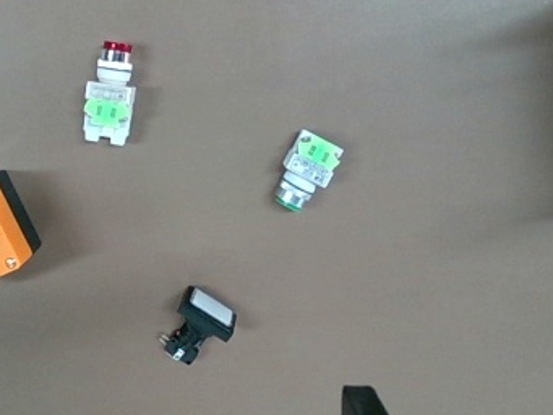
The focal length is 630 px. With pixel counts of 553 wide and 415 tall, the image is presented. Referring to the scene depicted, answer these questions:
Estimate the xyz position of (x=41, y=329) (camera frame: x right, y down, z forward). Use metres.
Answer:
(-0.212, 0.111, 0.552)

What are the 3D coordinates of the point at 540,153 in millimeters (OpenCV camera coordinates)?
(224, -47, 563)

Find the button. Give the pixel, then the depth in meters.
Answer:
(109, 94), 0.487 meters

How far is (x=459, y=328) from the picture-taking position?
1.935 ft

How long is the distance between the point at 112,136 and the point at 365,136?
213 millimetres

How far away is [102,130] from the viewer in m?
0.498

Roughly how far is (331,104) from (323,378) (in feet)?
0.810

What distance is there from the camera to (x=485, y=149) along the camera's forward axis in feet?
1.830

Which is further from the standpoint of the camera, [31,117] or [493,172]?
[493,172]

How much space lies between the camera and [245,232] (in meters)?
0.552

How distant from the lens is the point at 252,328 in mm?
571

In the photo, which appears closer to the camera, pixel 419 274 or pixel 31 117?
pixel 31 117

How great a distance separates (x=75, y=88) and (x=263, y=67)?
0.524 feet

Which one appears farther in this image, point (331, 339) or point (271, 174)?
point (331, 339)

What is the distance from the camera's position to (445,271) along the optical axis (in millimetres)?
577

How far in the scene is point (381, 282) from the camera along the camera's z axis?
57.4 centimetres

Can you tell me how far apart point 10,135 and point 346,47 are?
11.58 inches

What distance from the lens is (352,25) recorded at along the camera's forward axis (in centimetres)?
52.4
